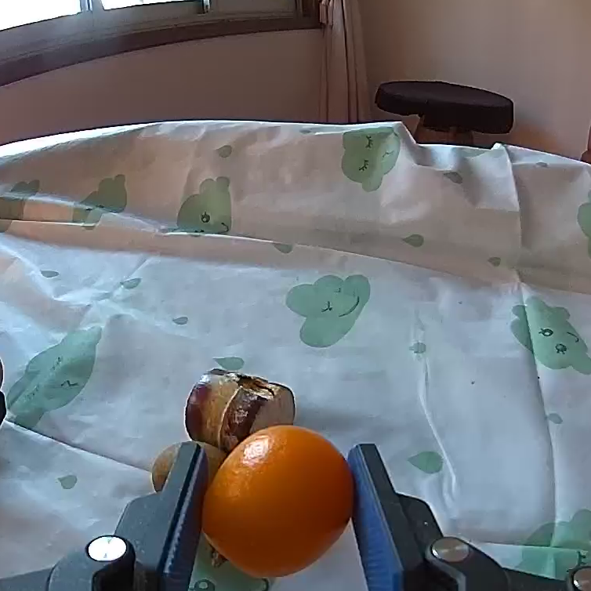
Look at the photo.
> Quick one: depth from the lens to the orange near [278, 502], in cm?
roughly 10.0 centimetres
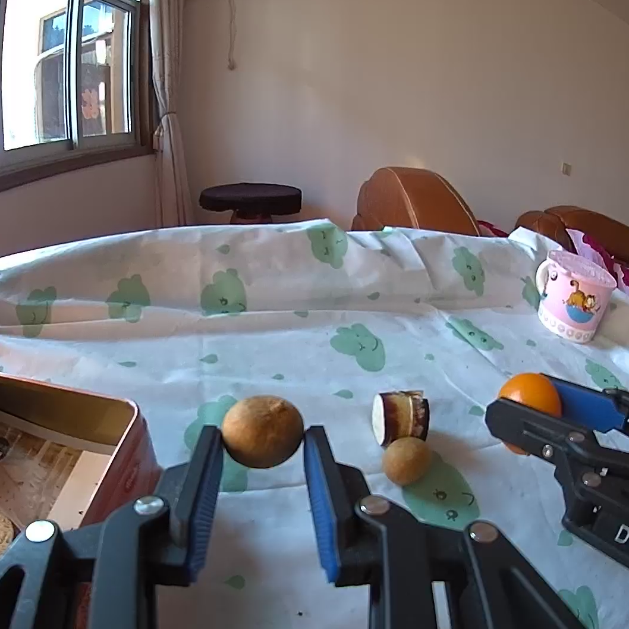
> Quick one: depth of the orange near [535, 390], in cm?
roughly 13.0 centimetres
